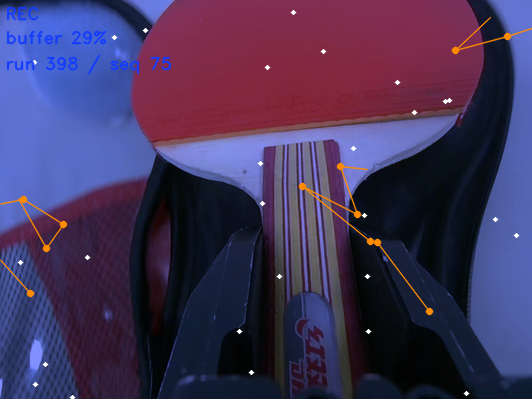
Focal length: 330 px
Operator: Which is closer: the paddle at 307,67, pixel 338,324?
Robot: pixel 338,324
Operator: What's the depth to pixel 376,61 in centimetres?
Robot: 11.5 cm
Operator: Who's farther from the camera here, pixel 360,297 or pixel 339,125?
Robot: pixel 339,125
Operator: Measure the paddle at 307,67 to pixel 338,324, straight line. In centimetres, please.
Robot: 8.9 cm
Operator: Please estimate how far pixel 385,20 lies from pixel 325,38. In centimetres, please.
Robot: 2.2 cm
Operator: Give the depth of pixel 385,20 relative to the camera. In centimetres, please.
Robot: 11.9 cm
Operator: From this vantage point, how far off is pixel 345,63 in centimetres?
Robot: 11.8 cm
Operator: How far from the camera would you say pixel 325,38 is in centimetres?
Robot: 12.2 cm
